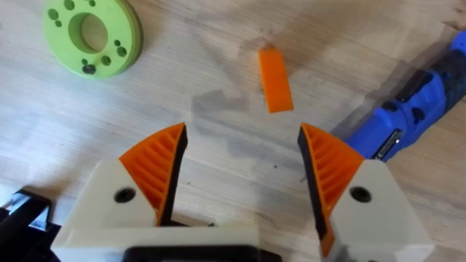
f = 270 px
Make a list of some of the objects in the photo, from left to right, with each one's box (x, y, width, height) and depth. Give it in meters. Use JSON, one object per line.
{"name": "black plastic part", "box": [0, 190, 60, 72], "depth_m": 0.361}
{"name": "green plastic ring", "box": [44, 0, 97, 79], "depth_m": 0.252}
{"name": "black plastic part", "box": [82, 64, 14, 10], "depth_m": 0.259}
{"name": "orange rectangular block", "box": [258, 48, 35, 65], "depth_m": 0.208}
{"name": "blue power tool", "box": [345, 31, 121, 131], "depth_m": 0.260}
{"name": "black plastic part", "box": [350, 186, 22, 17], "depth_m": 0.096}
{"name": "black plastic part", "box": [382, 100, 16, 12], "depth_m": 0.267}
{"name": "black plastic part", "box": [395, 70, 38, 33], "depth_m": 0.256}
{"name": "black plastic part", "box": [412, 108, 13, 16], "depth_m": 0.256}

